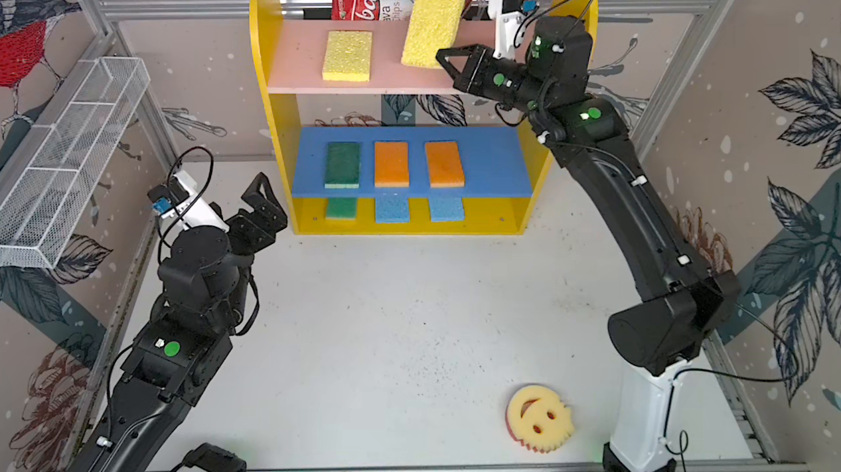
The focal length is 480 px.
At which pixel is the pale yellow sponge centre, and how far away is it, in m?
(391, 157), 1.018 m
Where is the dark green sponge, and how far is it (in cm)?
(342, 162), 100.6 cm
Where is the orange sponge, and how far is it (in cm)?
(445, 166), 99.2 cm
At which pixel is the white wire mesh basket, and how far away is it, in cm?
(85, 134), 84.4 cm
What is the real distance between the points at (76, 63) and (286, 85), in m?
0.439
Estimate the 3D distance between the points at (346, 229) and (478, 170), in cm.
31.5
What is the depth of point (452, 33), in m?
0.723
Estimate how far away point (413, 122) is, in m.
1.215
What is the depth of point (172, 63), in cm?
107.2
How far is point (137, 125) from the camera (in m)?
1.124
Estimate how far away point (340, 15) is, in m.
0.901
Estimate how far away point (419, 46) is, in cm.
74.2
